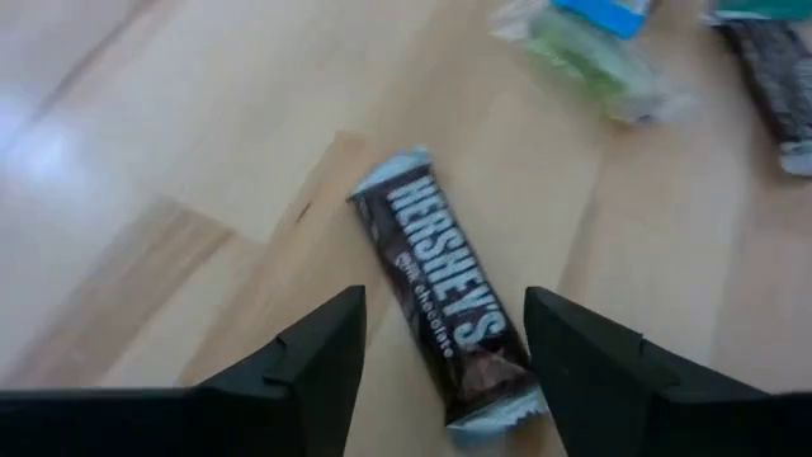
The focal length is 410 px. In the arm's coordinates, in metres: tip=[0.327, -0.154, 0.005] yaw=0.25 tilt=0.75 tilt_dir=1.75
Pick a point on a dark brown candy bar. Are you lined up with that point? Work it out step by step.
Dark brown candy bar: pixel (463, 330)
Spot straight below the gripper: (445, 307)
Gap right in the image ≈ 0.005 m
Gap up in the image ≈ -0.006 m
Image right, in the arm's axes = (cos(yaw), sin(yaw)) = (cos(0.25), sin(0.25)) = (0.969, 0.247)
Image up, in the arm's axes = (-sin(yaw), cos(yaw)) = (-0.247, 0.969)
Move = gap right · image right + gap up · image up = 0.005 · (0.969, 0.247) + (-0.006) · (-0.247, 0.969) = (0.006, -0.005) m
New position = tip + move = (0.327, -0.154) + (0.006, -0.005) = (0.333, -0.159) m
Length of the move = √(0.006² + (-0.005)²) = 0.008 m
Lined up (within 0.02 m)? 0.008 < 0.02, so yes
